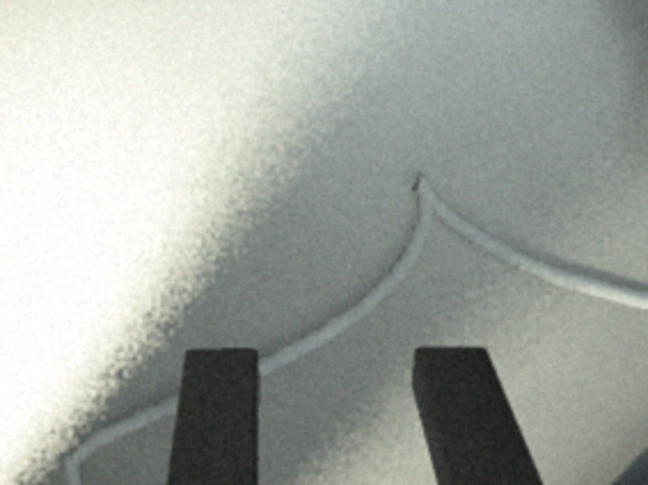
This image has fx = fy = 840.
1. Distance of point [76, 284] from the lens? I need it in cm. Answer in JSON.
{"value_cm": 23.1}
2. please estimate depth for point [390, 145]
I need it in cm. Answer in JSON.
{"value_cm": 21.5}
3. Distance of point [214, 53] from the lens? I need it in cm. Answer in JSON.
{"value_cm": 20.3}
